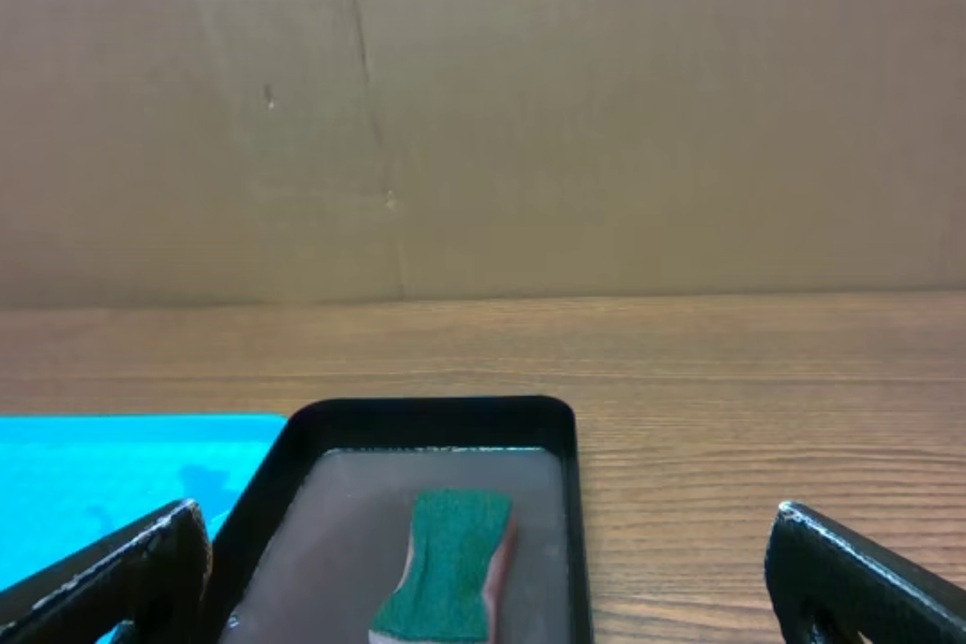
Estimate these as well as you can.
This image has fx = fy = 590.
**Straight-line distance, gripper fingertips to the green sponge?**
19.4 centimeters

